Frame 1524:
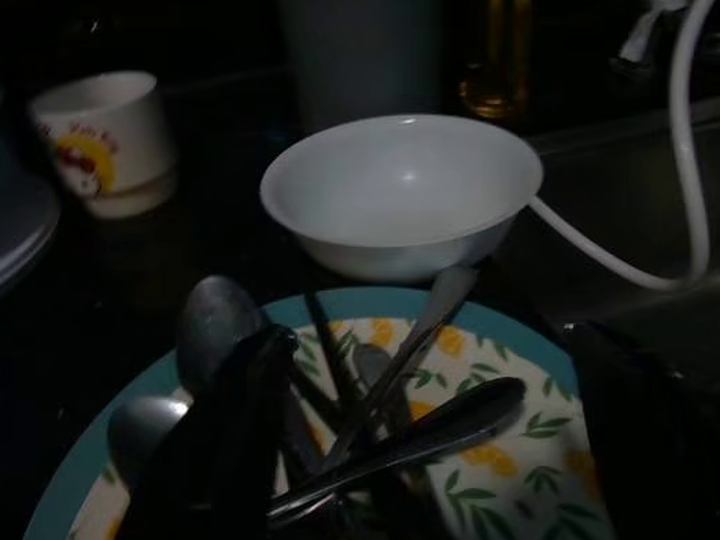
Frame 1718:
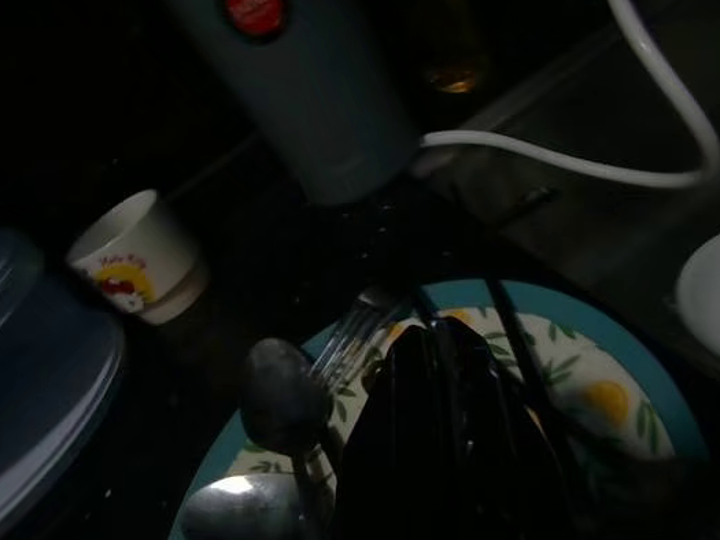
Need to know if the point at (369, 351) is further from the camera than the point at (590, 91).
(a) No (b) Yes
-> (a) No
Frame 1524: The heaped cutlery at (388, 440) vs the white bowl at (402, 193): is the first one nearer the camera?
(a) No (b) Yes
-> (b) Yes
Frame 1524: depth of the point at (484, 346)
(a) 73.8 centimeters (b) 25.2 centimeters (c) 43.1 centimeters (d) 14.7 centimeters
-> (b) 25.2 centimeters
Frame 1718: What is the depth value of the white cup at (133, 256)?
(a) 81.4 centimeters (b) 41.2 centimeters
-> (b) 41.2 centimeters
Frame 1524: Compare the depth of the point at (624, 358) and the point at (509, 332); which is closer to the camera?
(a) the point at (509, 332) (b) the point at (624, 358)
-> (b) the point at (624, 358)
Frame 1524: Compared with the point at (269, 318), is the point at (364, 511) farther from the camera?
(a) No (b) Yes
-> (a) No
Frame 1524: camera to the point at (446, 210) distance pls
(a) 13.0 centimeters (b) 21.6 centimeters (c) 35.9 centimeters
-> (c) 35.9 centimeters
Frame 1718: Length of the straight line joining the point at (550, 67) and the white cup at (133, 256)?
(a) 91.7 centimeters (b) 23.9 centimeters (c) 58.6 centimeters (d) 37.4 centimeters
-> (d) 37.4 centimeters
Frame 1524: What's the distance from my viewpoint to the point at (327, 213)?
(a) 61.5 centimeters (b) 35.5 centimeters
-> (b) 35.5 centimeters
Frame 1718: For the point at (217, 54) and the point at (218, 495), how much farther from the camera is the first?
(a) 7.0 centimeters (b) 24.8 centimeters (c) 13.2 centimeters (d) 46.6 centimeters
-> (c) 13.2 centimeters
